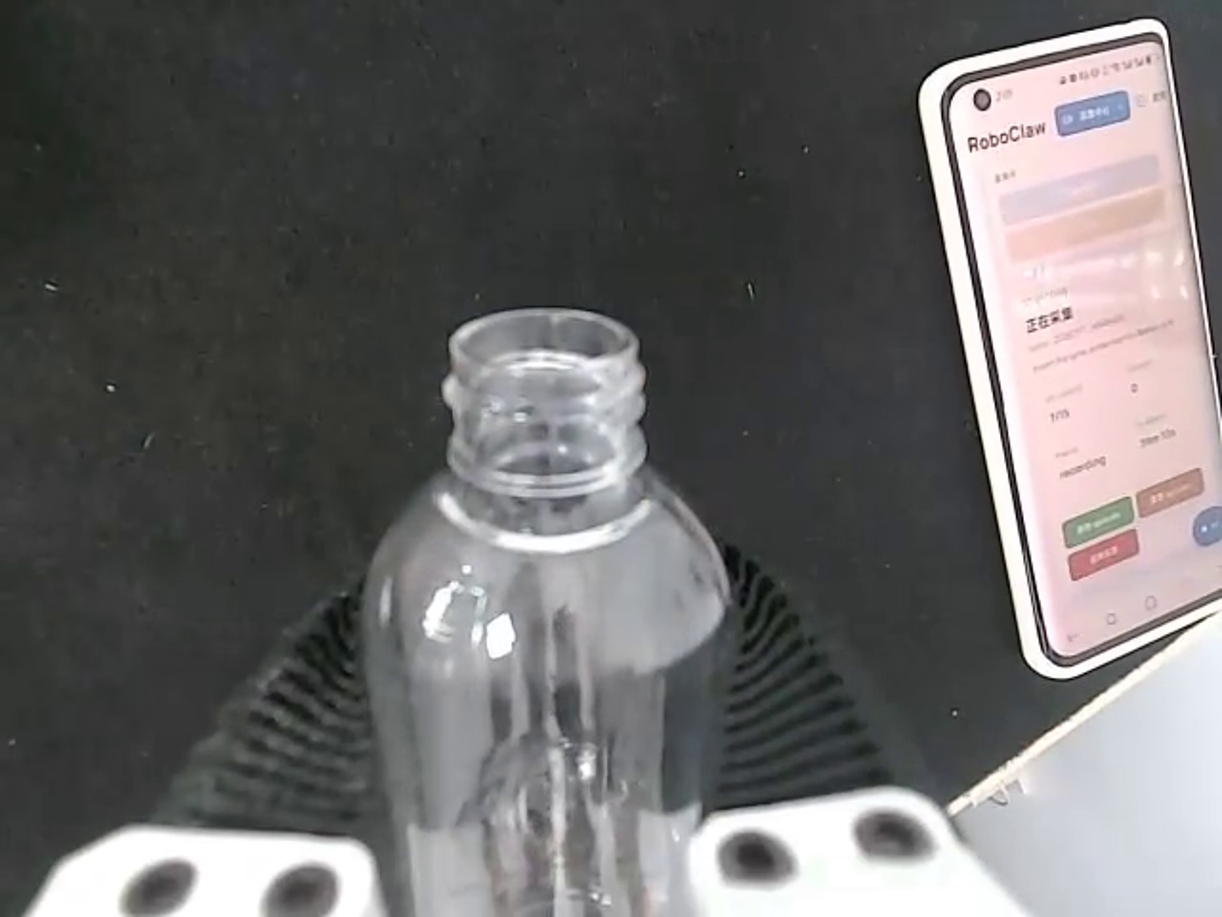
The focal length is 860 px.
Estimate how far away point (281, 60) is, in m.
0.17
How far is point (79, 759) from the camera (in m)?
0.18
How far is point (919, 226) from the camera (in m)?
0.21
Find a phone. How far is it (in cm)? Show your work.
Pixel: (1089, 346)
Edges: (1038, 42), (1149, 641)
Size in the image = √((1149 - 1038)² + (641 - 42)²) = 609 px
True size ≈ 16.4 cm
Distance = focal length × true size / size in the image = 860 × 16.4 / 609 = 23.2 cm
